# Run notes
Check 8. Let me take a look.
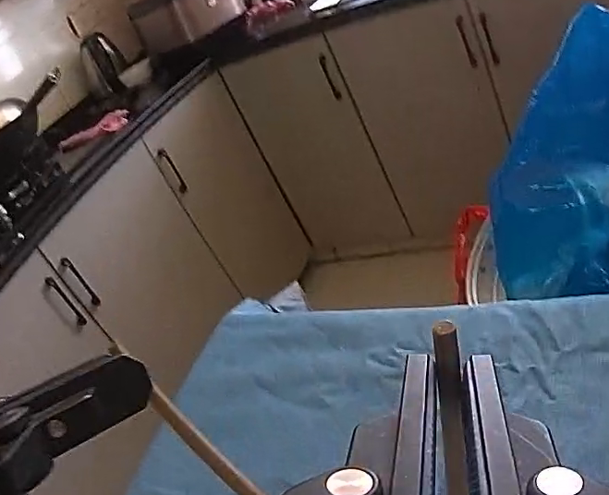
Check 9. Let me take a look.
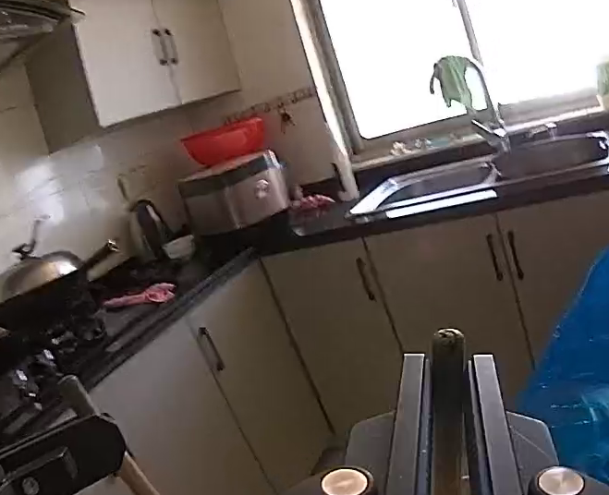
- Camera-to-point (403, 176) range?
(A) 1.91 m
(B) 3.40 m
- A
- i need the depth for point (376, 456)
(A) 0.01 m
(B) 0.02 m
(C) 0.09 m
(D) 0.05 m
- C
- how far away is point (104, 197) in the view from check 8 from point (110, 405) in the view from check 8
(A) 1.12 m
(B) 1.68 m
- A
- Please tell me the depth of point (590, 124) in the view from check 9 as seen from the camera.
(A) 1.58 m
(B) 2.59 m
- A
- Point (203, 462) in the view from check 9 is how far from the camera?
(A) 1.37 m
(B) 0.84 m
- A
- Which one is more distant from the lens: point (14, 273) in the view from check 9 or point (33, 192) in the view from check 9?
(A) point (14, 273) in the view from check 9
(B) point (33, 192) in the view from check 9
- B
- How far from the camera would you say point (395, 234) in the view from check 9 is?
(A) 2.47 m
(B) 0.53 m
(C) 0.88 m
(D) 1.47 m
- D
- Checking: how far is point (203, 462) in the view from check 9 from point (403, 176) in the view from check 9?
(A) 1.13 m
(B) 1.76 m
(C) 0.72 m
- A
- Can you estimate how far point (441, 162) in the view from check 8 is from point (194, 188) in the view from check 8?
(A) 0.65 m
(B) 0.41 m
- A
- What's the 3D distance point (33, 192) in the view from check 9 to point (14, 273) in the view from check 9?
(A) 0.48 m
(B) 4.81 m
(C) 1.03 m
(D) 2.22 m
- A
